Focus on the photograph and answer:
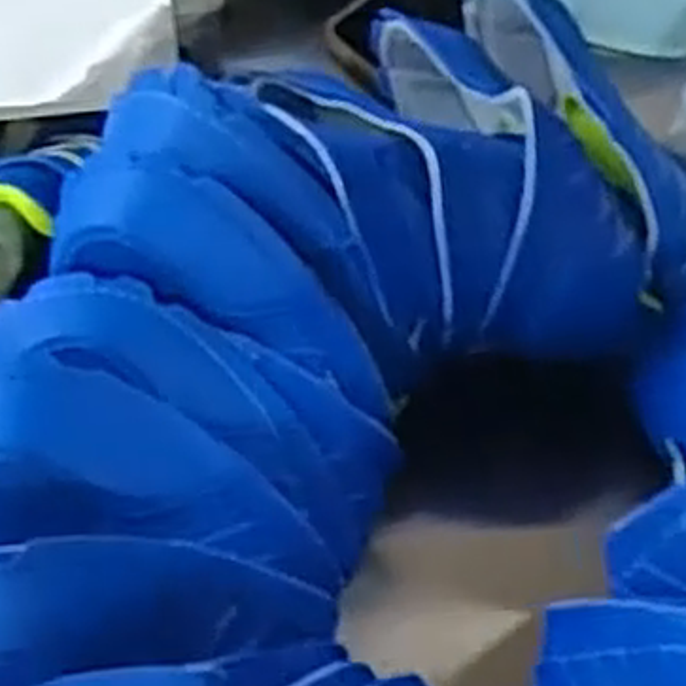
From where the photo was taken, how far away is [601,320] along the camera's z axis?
562 mm

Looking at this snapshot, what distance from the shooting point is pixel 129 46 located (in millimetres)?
622

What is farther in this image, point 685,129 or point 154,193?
point 685,129

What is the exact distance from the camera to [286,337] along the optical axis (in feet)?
1.759

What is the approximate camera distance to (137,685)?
0.435 m

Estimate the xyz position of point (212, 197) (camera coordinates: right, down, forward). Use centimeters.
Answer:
(-5.0, -5.6, 53.3)

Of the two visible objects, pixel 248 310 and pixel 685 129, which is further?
pixel 685 129

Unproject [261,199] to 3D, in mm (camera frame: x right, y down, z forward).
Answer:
(-31, -55, 535)

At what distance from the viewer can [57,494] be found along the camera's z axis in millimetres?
481

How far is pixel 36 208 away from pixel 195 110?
3.44 inches

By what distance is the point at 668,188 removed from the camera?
0.553m

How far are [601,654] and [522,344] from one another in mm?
147

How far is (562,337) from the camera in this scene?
577 millimetres

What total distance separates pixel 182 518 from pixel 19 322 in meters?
0.099

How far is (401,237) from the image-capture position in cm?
53.0

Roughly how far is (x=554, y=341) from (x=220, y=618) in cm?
19.1

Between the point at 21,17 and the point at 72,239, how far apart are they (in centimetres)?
14.5

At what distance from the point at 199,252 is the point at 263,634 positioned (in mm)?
149

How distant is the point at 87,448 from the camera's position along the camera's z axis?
484 mm

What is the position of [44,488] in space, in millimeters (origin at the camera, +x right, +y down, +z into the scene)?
(-104, 51, 480)
